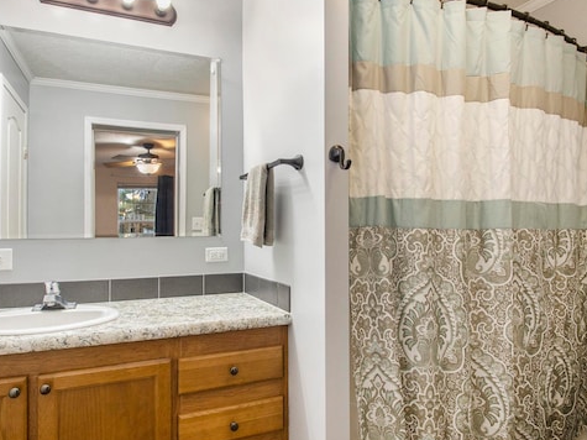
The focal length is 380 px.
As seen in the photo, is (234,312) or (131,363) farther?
(234,312)

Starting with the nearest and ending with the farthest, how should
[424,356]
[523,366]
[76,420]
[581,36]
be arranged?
[76,420], [424,356], [523,366], [581,36]

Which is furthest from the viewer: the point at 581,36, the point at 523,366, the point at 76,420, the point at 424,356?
the point at 581,36

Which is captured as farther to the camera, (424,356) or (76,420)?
(424,356)

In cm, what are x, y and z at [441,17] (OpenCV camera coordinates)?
(64, -88, 174)

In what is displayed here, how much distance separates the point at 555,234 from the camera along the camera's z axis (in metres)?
2.15

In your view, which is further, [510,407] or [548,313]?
[548,313]

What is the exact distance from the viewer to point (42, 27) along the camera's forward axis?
174 centimetres

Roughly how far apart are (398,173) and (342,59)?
52 cm

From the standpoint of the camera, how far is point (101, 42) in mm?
1838

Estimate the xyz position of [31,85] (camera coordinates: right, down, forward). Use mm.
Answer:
(-1267, -647, 1721)

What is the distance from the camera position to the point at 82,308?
5.40 feet

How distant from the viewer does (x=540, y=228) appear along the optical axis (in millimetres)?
2071

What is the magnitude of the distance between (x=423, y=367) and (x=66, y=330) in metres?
1.40

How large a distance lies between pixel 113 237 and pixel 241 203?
71cm

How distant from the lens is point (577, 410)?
7.32ft

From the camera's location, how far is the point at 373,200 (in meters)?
1.60

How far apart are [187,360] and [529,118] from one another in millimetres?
1994

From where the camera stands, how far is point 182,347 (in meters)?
1.42

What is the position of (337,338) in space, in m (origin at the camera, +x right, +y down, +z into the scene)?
(0.16, 0.43, 1.39)

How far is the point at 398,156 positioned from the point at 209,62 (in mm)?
1186

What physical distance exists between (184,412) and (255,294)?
0.69 m

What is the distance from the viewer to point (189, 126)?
203 centimetres
